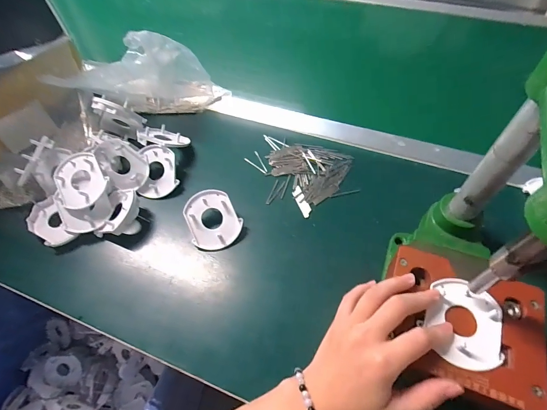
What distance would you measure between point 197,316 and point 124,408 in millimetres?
405

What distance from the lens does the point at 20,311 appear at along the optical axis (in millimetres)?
573

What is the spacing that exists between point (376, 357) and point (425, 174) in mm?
284

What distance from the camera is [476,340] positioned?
0.255 meters

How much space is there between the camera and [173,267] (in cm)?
37.1

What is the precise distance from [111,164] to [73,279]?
0.153m

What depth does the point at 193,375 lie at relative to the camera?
0.311 m

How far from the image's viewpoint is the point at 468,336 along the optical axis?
0.257 meters

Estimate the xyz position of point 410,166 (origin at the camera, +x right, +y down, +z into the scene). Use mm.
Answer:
(187, -52, 437)

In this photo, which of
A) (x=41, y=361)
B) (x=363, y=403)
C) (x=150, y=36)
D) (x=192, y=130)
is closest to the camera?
(x=363, y=403)

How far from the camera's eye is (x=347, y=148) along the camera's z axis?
0.460 metres

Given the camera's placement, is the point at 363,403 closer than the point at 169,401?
Yes

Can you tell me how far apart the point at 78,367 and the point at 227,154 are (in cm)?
54.7

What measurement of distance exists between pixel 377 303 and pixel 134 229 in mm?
308

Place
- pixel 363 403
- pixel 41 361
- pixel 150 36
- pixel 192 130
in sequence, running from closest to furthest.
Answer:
pixel 363 403, pixel 150 36, pixel 192 130, pixel 41 361

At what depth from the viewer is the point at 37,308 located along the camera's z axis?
0.610 metres

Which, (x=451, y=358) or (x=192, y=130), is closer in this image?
(x=451, y=358)

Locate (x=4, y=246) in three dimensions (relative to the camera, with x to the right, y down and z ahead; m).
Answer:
(-0.379, 0.059, 0.449)

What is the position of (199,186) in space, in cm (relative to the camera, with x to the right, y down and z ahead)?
(-10.1, -2.5, 43.7)

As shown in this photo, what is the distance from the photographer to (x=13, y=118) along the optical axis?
481 millimetres

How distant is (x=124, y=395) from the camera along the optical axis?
0.604m

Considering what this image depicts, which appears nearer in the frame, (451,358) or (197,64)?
(451,358)

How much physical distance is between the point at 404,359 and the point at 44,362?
689 mm
